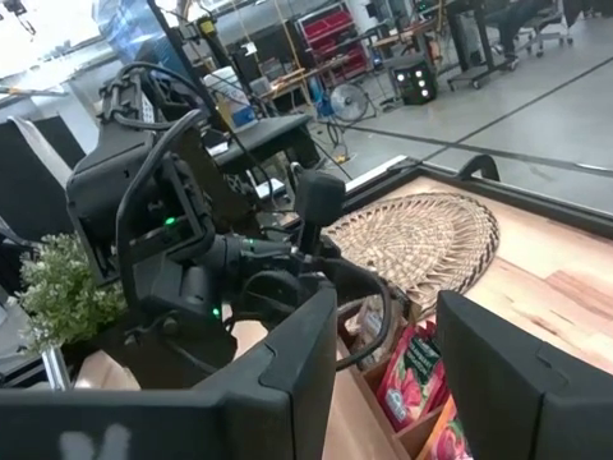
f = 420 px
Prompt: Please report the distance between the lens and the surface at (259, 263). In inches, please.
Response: Approximately 13.0 in

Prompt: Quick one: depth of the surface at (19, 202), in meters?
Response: Approximately 4.109 m

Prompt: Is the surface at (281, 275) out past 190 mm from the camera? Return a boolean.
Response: True

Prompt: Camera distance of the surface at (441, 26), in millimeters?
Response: Approximately 4526 mm

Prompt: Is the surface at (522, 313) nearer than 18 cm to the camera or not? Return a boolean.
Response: False

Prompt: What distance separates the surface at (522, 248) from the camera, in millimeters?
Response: Approximately 496 mm

